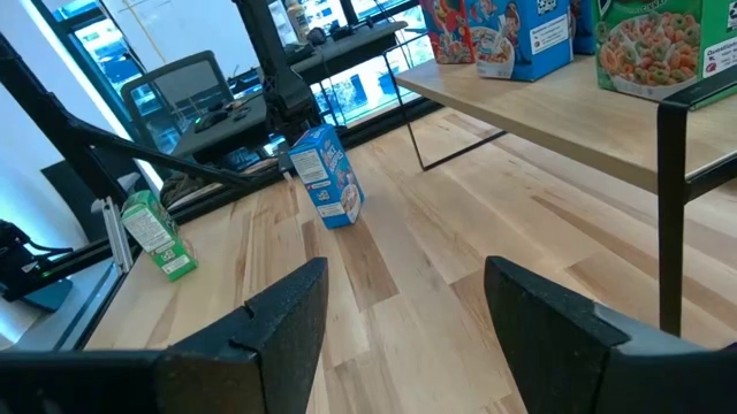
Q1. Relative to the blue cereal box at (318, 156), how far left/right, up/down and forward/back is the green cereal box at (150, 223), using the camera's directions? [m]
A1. 0.242m left, 0.085m down, 0.054m forward.

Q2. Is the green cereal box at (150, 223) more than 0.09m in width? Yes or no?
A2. No.

